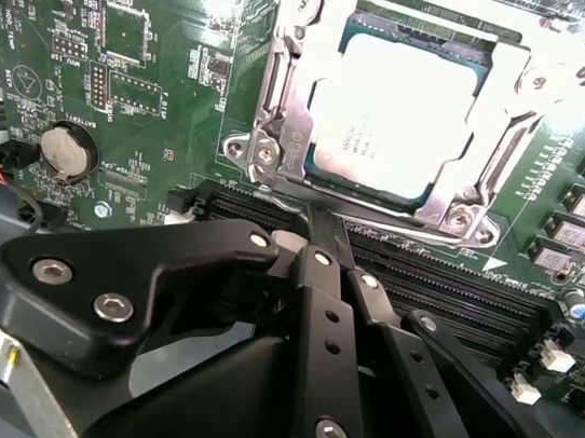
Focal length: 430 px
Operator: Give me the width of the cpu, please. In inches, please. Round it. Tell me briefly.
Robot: Best guess: 2 in.
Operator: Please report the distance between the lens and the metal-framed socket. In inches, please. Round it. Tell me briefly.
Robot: Estimated at 6 in.
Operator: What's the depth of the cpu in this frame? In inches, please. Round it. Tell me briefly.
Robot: It's 5 in away.
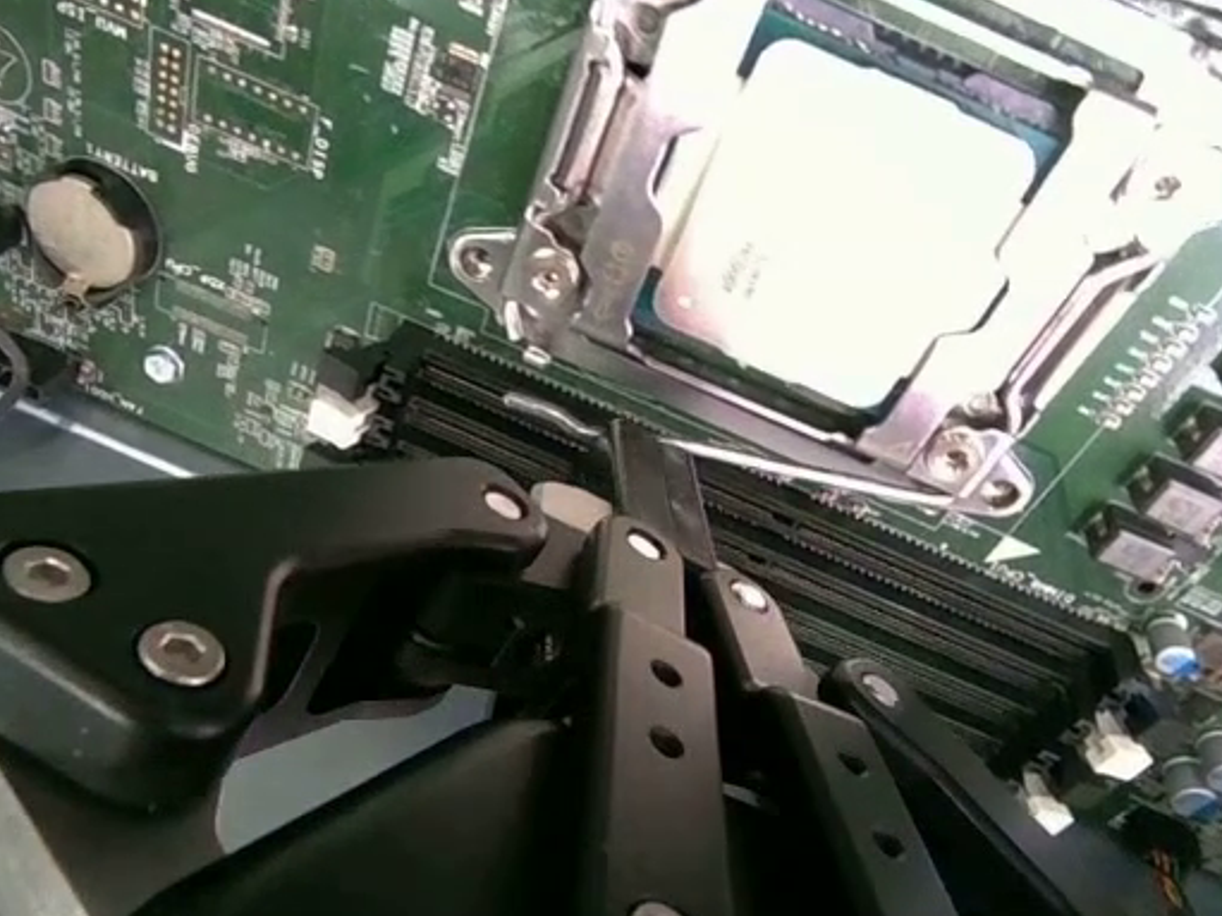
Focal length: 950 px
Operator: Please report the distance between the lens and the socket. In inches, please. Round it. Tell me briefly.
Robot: Estimated at 5 in.
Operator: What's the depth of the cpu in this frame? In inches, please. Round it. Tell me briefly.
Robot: It's 5 in away.
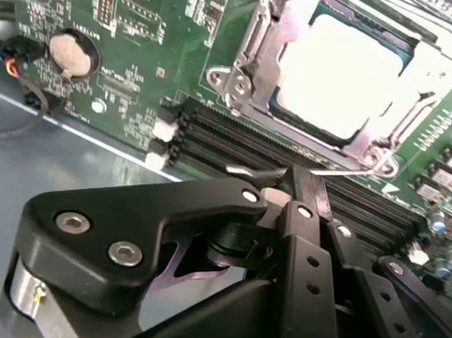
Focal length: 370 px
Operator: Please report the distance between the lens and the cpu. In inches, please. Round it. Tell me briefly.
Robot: Estimated at 6 in.
